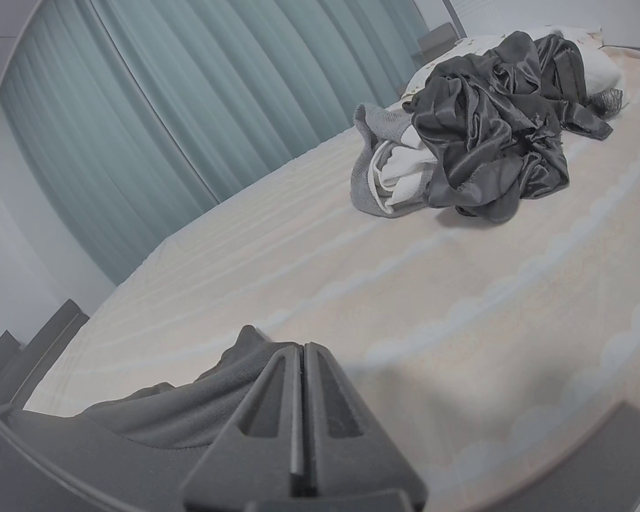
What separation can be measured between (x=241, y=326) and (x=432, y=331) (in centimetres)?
18.4

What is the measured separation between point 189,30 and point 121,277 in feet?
7.530

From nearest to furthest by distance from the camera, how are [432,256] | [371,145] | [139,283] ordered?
[432,256], [371,145], [139,283]

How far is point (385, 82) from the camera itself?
1.153 metres

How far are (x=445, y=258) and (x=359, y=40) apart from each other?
149.1 cm

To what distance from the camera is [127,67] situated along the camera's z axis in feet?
2.860

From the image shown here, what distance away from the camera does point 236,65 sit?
99.9 cm

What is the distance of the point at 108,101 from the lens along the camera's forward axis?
96.6cm

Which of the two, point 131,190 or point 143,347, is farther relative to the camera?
point 131,190

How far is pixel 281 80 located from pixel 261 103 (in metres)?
0.177

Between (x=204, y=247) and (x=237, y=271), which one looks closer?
(x=237, y=271)

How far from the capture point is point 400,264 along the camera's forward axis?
0.646ft

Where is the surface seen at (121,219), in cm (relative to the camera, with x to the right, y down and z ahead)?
(-164.3, -26.0, 148.2)

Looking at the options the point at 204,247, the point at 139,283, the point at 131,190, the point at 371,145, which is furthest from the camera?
the point at 131,190

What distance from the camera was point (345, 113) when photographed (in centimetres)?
122.3

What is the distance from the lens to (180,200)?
1442 millimetres

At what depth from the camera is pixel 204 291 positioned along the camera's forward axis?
35.3 cm

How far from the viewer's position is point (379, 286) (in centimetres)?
19.0

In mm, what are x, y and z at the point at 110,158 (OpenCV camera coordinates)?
(-1542, -684, 1195)

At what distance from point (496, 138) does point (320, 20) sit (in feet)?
4.672

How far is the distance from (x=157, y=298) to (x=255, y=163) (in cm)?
113.1

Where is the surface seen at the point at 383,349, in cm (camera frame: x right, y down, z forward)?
(4.2, 6.1, 14.7)

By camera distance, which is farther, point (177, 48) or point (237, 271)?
point (177, 48)
